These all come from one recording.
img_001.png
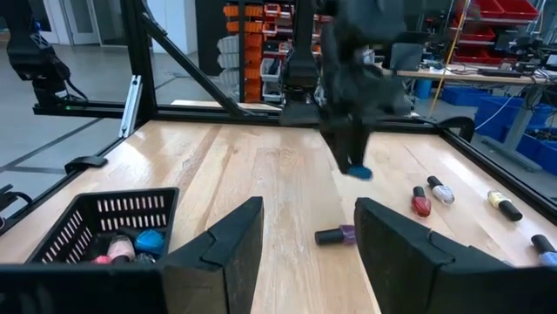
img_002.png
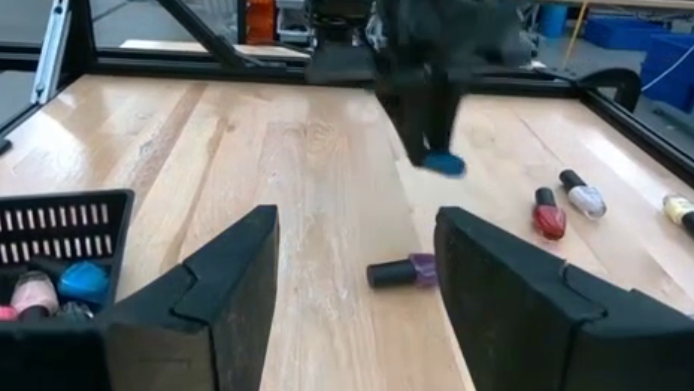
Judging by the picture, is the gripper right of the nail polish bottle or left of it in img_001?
right

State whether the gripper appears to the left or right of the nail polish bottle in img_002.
right

